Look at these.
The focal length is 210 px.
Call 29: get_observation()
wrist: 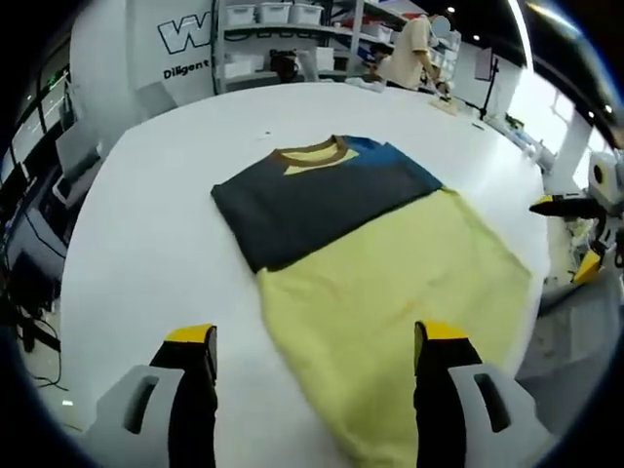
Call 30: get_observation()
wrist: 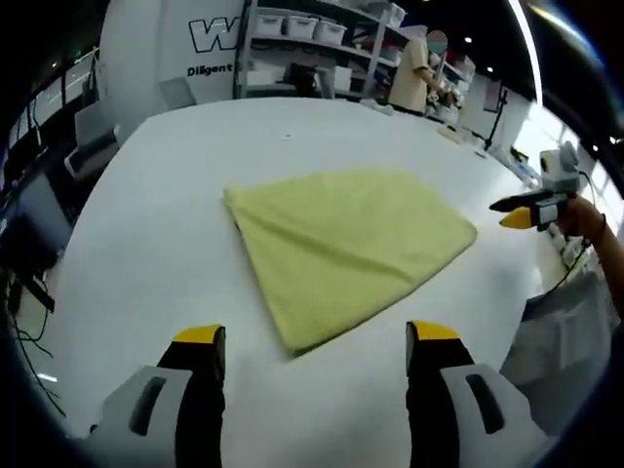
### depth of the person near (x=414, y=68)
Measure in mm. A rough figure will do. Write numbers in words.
one thousand sixty millimetres

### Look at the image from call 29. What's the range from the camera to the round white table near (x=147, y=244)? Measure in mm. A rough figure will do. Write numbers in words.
one hundred ninety-seven millimetres

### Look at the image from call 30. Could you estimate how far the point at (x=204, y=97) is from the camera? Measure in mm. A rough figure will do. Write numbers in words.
one thousand seven hundred thirty-two millimetres

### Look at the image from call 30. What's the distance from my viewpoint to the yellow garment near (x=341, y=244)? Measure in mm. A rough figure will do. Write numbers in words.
two hundred thirty-five millimetres

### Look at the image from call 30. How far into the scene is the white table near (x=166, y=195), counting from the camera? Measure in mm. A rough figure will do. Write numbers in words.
two hundred fifty-two millimetres

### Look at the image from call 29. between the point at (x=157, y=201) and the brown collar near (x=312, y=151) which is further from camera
the brown collar near (x=312, y=151)

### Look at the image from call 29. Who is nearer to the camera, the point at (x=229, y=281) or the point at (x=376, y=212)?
the point at (x=229, y=281)

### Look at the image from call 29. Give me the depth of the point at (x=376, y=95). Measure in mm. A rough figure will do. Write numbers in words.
seven hundred ninety-six millimetres

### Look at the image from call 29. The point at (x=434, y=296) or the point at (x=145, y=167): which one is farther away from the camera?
the point at (x=145, y=167)

